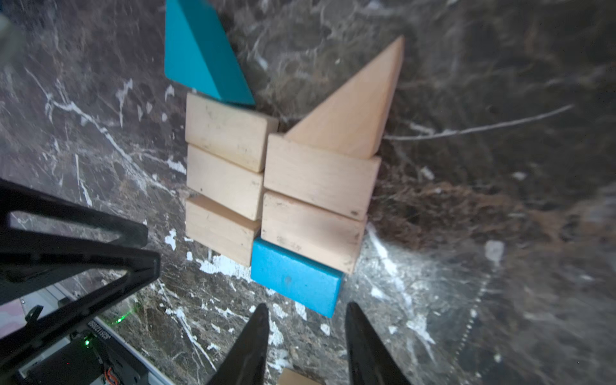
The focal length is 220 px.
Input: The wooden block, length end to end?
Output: 6.1cm
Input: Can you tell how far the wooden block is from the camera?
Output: 13.0cm
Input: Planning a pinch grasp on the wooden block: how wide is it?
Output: 3.0cm
